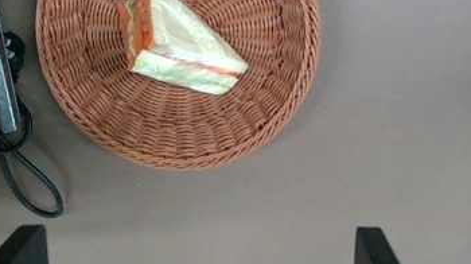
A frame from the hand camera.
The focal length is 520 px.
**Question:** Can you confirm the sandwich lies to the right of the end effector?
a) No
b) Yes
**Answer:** a)

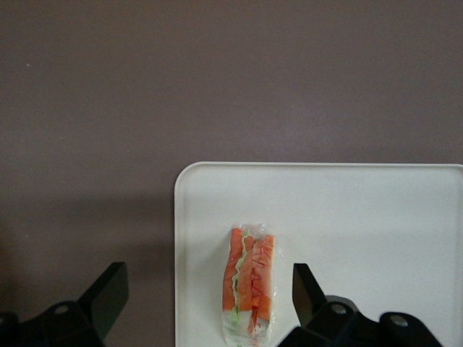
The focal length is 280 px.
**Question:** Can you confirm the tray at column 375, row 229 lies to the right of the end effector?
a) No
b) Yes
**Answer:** b)

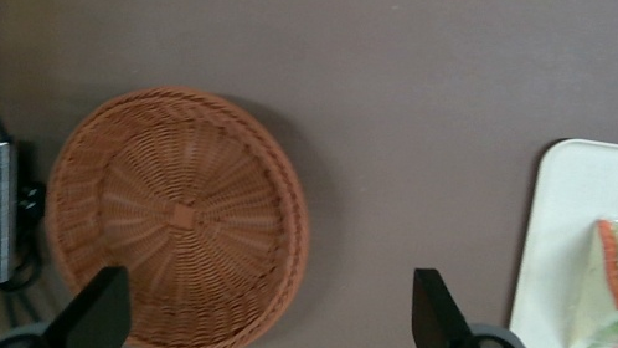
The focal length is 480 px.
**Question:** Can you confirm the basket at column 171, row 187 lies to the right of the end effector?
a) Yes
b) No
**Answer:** b)

